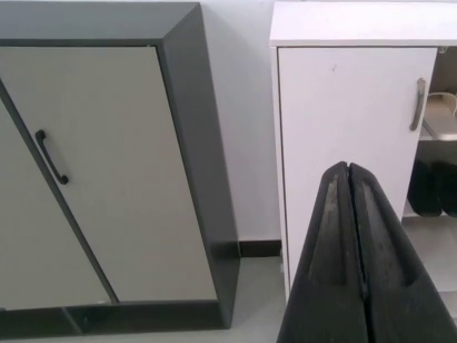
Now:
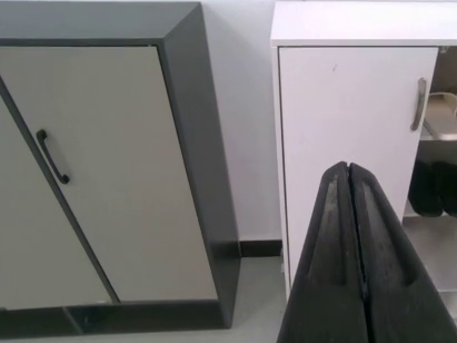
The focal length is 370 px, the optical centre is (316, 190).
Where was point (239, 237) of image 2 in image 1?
[239, 237]
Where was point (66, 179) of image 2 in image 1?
[65, 180]
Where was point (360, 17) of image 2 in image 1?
[359, 17]
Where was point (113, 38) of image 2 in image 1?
[112, 39]
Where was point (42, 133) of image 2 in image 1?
[41, 133]
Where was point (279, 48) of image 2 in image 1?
[278, 48]
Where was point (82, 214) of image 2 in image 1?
[82, 214]
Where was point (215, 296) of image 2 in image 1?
[214, 297]
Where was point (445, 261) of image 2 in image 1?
[444, 261]
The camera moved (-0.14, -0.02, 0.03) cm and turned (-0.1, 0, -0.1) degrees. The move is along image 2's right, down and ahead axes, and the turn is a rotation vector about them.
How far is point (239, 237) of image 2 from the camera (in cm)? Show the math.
Same point in image 1: (239, 237)
Lens distortion: small
Corrected for the turn = (239, 237) rotated by (0.1, 0, 0.1) degrees = (239, 236)
Parallax in y = 236 − 237 = -1 px, too small to triangulate
Depth ≈ 119.0 cm
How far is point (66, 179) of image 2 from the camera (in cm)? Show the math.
Same point in image 1: (65, 180)
Lens distortion: small
Corrected for the turn = (65, 180) rotated by (0.1, 0, 0.1) degrees = (65, 179)
Parallax in x = 65 − 66 = -1 px, too small to triangulate
Depth ≈ 67.1 cm
